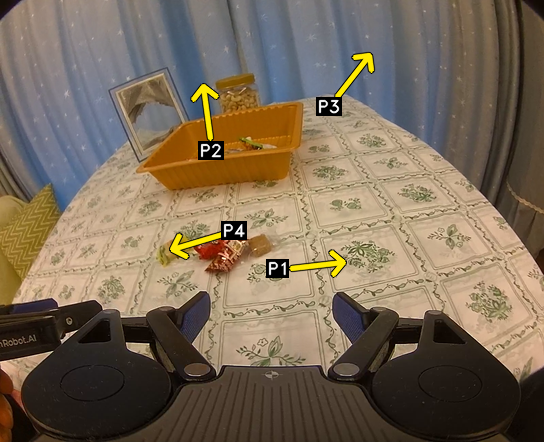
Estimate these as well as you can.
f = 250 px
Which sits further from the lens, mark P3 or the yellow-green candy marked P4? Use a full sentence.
For the yellow-green candy marked P4 versus mark P3, the deeper object is mark P3.
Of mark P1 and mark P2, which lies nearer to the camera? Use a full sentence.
Mark P1 and mark P2 differ in depth, and the closer of them is mark P1.
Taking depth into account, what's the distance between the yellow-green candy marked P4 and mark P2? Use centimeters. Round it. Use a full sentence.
The segment joining the yellow-green candy marked P4 and mark P2 has a length of 75 centimeters.
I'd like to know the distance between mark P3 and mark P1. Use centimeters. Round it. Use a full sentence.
The vector from mark P3 to mark P1 has a length of 89 centimeters.
